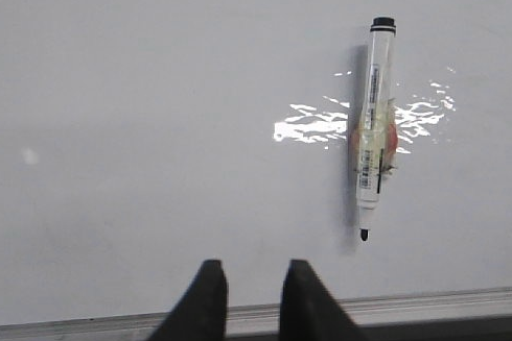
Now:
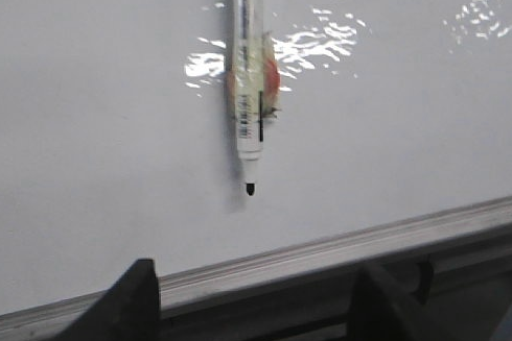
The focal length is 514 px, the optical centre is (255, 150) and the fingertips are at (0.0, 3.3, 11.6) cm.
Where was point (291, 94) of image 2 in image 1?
[405, 155]
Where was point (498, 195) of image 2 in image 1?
out of view
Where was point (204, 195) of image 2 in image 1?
[320, 236]
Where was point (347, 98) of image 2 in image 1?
[457, 165]
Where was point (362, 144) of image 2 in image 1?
[467, 208]
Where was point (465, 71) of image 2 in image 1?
out of view
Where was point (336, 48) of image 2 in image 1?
[450, 119]
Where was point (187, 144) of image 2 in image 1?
[311, 188]
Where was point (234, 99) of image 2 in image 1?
[358, 153]
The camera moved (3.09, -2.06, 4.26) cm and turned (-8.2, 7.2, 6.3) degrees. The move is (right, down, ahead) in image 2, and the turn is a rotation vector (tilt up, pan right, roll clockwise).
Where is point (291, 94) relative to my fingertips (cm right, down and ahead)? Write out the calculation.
In image 1: (405, 155)
Lens distortion: small
Corrected for the turn = (405, 155) rotated by (8.2, -7.2, -6.3) degrees = (334, 69)
Parallax in x = 334 - 291 = 43 px
Pixels from centre = 334 - 255 = 79 px
Depth = (focal length * move right - pixels from centre * move ahead) / parallax = (514 * 3.09 - 79 * 4.26) / 43 = (1588.26 - 336.54) / 43 = 1251.72 / 43 = 29.1 cm
Right of the camera = (x - centre x) * depth / focal length = (291 - 255) * 29.1 / 514 = 2.0 cm
Down from the camera = (y - centre y) * depth / focal length = (94 - 150) * 29.1 / 514 = -3.2 cm
From the fingertips = (right, down, depth) - fingertips = (2.0, -3.2, 29.1) - (0.0, 3.3, 11.6) = (2.0, -6.5, 17.5) cm
Between the fingers? no
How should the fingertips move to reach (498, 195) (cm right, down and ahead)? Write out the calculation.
In image 1: out of view, so can't triangulate
Depth by eye ≈ 32.8 cm
Right of the camera = (x - centre x) * depth / focal length = (498 - 255) * 32.8 / 514 = 15.5 cm
Down from the camera = (y - centre y) * depth / focal length = (195 - 150) * 32.8 / 514 = 2.9 cm
From the fingertips = (right, down, depth) - fingertips = (15.5, 2.9, 32.8) - (0.0, 3.3, 11.6) = (15.5, -0.4, 21.2) cm
Between the fingers? no
